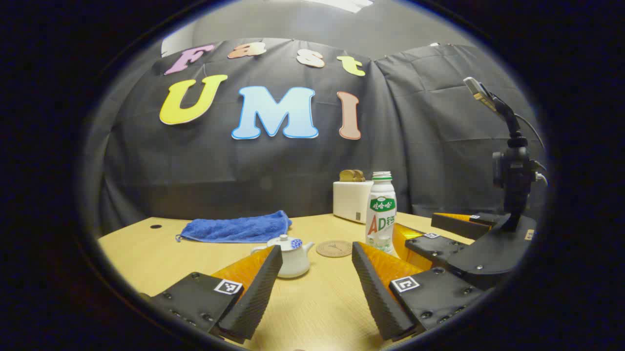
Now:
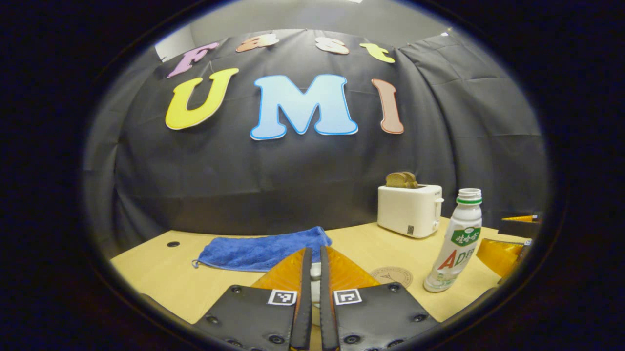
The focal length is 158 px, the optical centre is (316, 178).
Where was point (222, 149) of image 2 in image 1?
[207, 145]
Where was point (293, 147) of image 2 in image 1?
[265, 146]
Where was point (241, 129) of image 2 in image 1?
[224, 129]
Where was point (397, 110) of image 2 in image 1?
[357, 119]
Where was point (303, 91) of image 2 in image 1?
[277, 101]
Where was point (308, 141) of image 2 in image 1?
[277, 142]
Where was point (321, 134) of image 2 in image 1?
[287, 137]
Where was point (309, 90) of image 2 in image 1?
[282, 100]
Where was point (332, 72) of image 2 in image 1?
[304, 85]
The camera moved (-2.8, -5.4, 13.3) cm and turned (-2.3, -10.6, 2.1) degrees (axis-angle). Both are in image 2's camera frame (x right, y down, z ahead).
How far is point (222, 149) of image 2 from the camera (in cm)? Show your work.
Match in image 1: (207, 145)
Lens distortion: too large to triangulate
Depth ≈ 52.5 cm
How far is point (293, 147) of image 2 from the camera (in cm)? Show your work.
Match in image 1: (265, 146)
Lens distortion: too large to triangulate
Depth ≈ 57.5 cm
